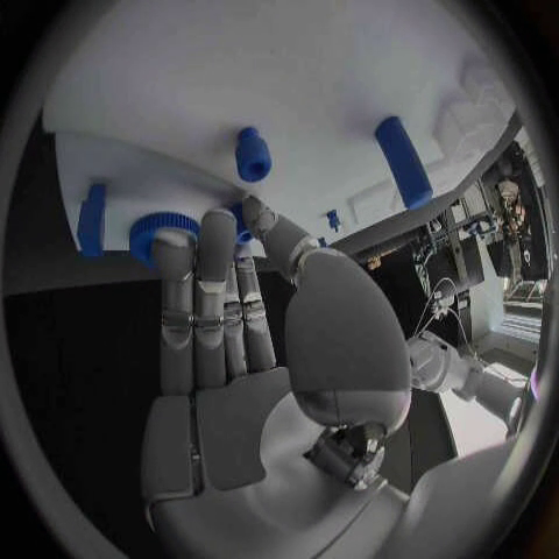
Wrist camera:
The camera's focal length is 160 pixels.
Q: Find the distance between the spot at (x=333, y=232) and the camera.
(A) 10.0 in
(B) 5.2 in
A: A
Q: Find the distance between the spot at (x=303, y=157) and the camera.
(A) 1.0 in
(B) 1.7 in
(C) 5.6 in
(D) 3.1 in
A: D
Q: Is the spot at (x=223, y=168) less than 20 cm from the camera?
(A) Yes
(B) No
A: A
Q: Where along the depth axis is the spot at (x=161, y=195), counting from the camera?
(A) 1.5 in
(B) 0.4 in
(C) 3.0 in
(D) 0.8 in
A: C
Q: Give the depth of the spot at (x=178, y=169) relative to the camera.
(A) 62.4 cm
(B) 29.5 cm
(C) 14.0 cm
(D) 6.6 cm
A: D
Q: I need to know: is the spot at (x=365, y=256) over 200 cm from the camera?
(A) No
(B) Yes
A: A
